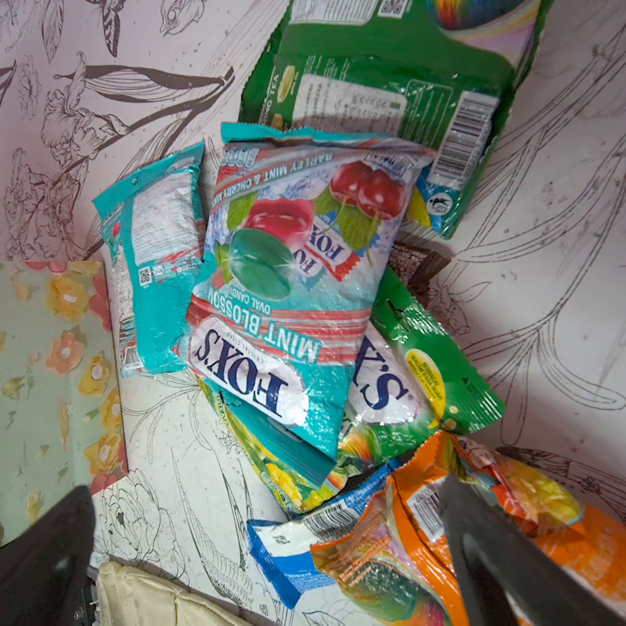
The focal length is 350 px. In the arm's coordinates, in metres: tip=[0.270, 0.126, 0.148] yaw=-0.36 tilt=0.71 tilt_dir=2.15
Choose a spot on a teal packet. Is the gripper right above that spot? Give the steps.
Teal packet: pixel (148, 207)
Where the gripper would land: (376, 398)
Gap right in the image: about -0.180 m
Gap up in the image: about 0.107 m
Image right, in the arm's axes = (cos(yaw), sin(yaw)) = (cos(-0.36), sin(-0.36)) = (0.936, -0.352)
Image up, in the arm's axes = (-sin(yaw), cos(yaw)) = (0.352, 0.936)
Move = gap right * image right + gap up * image up = -0.180 * (0.936, -0.352) + 0.107 * (0.352, 0.936) = (-0.131, 0.164) m
Goal = tip + move = (0.270, 0.126) + (-0.131, 0.164) = (0.139, 0.290) m
Length of the move = sqrt((-0.131)^2 + 0.164^2) = 0.210 m
Lined up (within 0.02 m)? 0.210 >= 0.02, so no
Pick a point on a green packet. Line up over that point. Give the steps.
Green packet: pixel (416, 70)
Where the gripper would land: (376, 398)
Gap right in the image: about 0.014 m
Gap up in the image: about 0.143 m
Image right, in the arm's axes = (cos(yaw), sin(yaw)) = (cos(-0.36), sin(-0.36)) = (0.936, -0.352)
Image up, in the arm's axes = (-sin(yaw), cos(yaw)) = (0.352, 0.936)
Move = gap right * image right + gap up * image up = 0.014 * (0.936, -0.352) + 0.143 * (0.352, 0.936) = (0.063, 0.129) m
Goal = tip + move = (0.270, 0.126) + (0.063, 0.129) = (0.333, 0.255) m
Length of the move = sqrt(0.063^2 + 0.129^2) = 0.144 m
Lined up before the move (within 0.02 m)? 0.144 >= 0.02, so no
